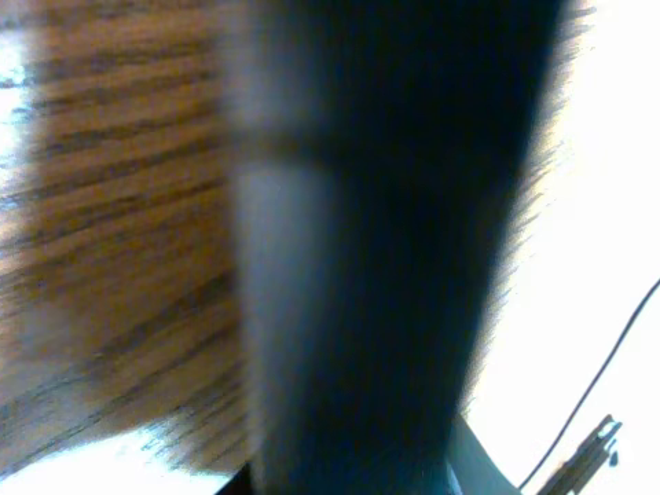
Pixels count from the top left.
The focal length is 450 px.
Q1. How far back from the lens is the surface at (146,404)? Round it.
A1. 3 inches

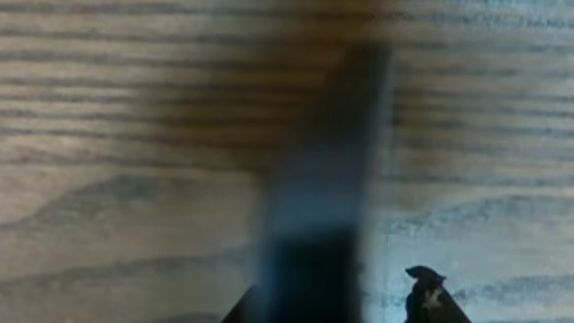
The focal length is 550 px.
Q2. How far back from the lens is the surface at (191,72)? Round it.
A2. 4 inches

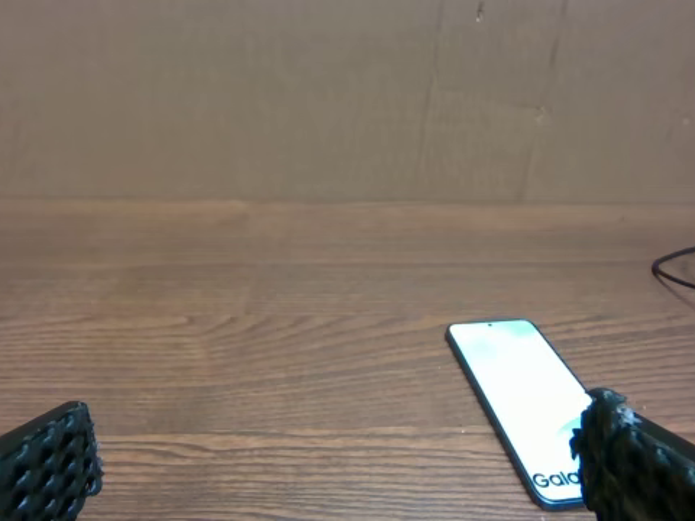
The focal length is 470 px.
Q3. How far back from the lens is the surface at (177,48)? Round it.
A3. 20 inches

